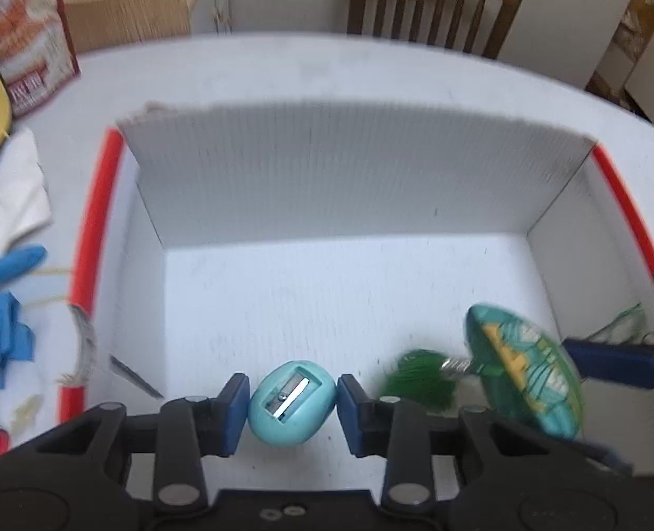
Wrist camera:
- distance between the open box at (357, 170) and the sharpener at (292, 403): 14.3 cm
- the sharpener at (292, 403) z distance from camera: 12.6 cm
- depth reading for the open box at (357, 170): 22.1 cm
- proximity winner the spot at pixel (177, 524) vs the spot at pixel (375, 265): the spot at pixel (177, 524)
